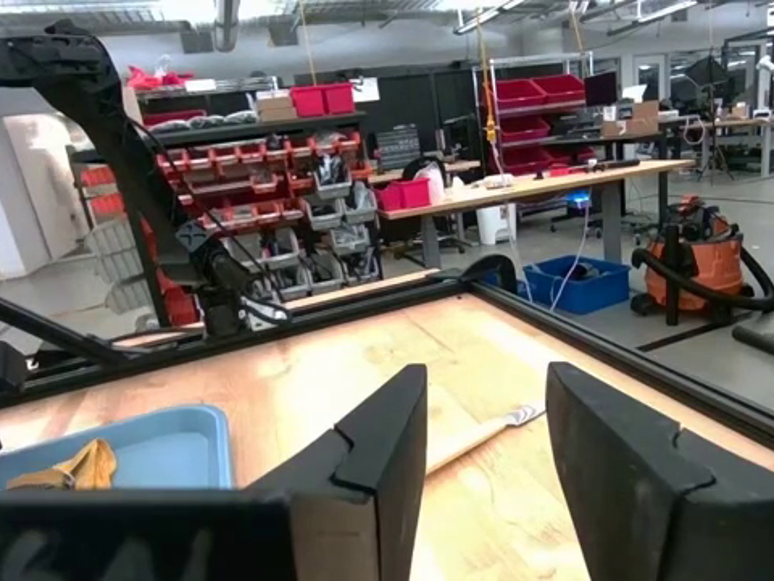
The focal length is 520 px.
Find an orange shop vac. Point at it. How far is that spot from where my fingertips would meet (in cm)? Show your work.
Where the fingertips would meet: at (484, 381), depth: about 10.9 cm
Orange shop vac: at (695, 252), depth: about 239.8 cm
Forward = object depth - fingertip depth = 239.8 - 10.9 = 228.9 cm
Right of the fingertips: about 119.7 cm
Down from the fingertips: about -20.3 cm
Distance = sqrt(forward^2 + right^2 + down^2) = sqrt(228.9^2 + 119.7^2 + (-20.3)^2) = 259.1 cm
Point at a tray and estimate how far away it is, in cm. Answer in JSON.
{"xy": [168, 444], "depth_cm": 49.3}
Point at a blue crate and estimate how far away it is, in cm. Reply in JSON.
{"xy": [595, 292], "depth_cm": 288.1}
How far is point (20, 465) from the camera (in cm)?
46.6
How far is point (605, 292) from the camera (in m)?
2.90
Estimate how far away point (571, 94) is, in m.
3.92
